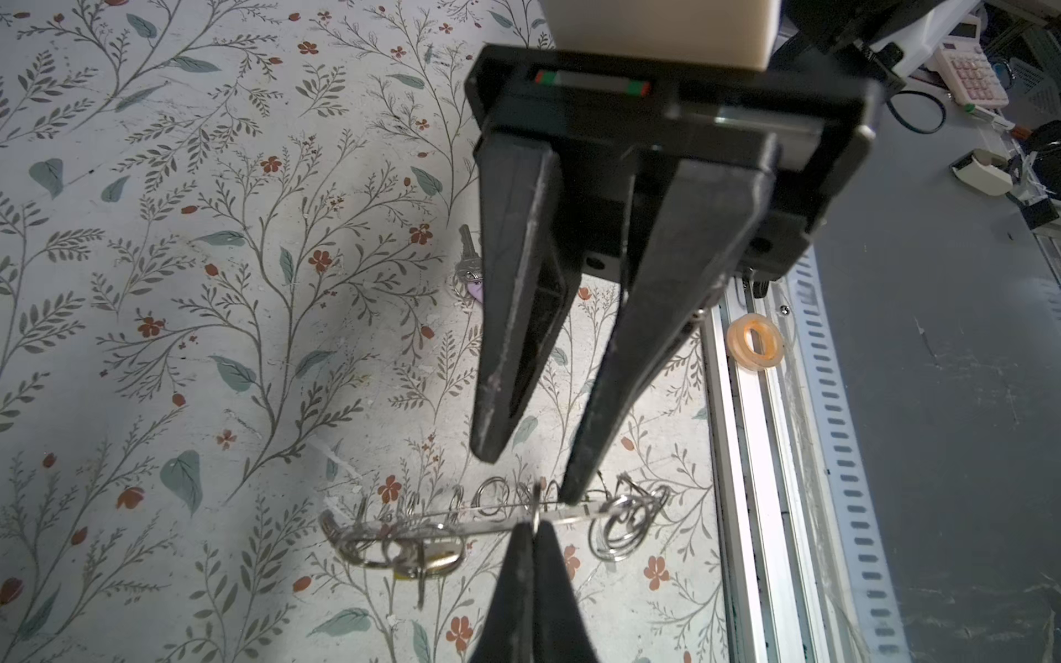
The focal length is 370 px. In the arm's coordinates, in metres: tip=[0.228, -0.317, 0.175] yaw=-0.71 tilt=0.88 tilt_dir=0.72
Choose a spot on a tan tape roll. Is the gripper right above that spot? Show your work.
Tan tape roll: pixel (749, 323)
Spot straight below the gripper: (485, 518)
Offset right in the picture ≈ 0.230 m
Offset up in the picture ≈ 0.145 m
Picture right, in the arm's axes = (cos(yaw), sin(yaw)) = (cos(-0.71), sin(-0.71)) = (0.758, -0.652)
Picture up, in the arm's axes = (-sin(yaw), cos(yaw)) = (0.652, 0.758)
Move = offset right · picture right + offset up · picture up = 0.230 · (0.758, -0.652) + 0.145 · (0.652, 0.758) = (0.269, -0.040) m
New position = tip + move = (0.228, -0.317) + (0.269, -0.040) = (0.497, -0.357) m
Distance to move = √(0.269² + (-0.040)²) = 0.272 m
Lined up (within 0.02 m)? 0.272 ≥ 0.02, so no
